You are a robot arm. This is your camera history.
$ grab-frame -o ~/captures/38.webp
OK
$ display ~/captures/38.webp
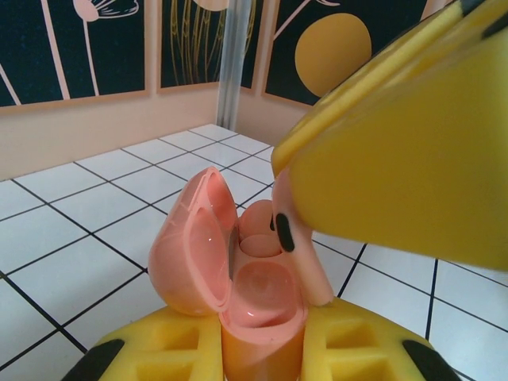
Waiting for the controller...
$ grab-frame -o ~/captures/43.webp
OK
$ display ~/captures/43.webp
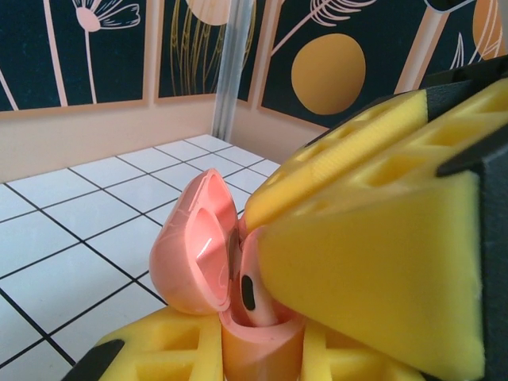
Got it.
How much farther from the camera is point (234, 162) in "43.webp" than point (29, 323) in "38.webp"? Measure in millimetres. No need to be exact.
450 mm
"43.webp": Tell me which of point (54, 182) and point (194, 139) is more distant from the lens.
point (194, 139)
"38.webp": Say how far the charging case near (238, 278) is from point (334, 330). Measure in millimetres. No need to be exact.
26 mm
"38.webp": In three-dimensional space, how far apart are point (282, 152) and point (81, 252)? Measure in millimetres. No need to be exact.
373 mm
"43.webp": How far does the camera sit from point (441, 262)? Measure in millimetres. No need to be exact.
43 mm
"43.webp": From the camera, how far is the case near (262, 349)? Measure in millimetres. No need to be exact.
66 mm
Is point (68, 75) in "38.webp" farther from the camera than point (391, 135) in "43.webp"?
yes
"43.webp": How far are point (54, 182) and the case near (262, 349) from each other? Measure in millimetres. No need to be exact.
560 mm
